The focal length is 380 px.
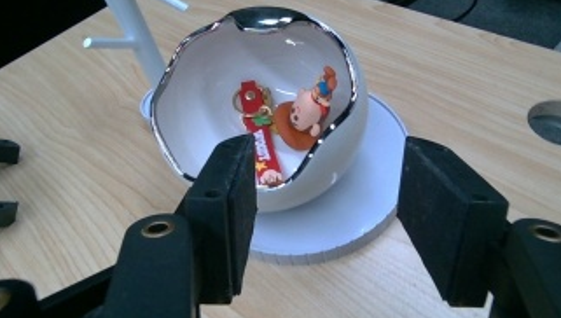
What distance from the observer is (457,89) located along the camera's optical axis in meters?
0.325

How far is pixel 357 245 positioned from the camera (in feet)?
0.813

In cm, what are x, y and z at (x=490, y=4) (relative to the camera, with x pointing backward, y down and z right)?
(-142.4, -60.2, 81.6)

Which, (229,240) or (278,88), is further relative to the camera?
(278,88)

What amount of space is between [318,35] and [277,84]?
0.073m

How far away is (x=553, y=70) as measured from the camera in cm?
31.9

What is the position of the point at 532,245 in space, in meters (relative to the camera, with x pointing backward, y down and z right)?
(-0.062, 0.015, 0.042)

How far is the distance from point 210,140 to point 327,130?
0.390 ft

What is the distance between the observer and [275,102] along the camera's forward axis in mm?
301

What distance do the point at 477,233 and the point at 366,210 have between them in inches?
7.17

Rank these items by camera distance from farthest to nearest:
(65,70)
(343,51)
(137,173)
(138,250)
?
(65,70) > (137,173) > (343,51) > (138,250)

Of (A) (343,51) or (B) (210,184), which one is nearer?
(B) (210,184)

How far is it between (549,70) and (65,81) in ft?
1.614

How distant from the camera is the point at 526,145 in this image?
0.910ft

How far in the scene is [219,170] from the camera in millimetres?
87

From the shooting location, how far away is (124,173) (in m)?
0.332

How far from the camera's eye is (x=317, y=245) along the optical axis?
0.798 feet

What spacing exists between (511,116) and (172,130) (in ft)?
0.860

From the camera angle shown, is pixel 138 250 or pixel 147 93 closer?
pixel 138 250

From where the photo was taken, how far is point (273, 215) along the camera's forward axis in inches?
10.32

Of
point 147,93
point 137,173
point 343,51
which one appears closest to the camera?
point 343,51

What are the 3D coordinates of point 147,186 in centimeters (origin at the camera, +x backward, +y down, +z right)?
(-31.9, 2.2, -10.9)

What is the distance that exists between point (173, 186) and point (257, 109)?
94mm
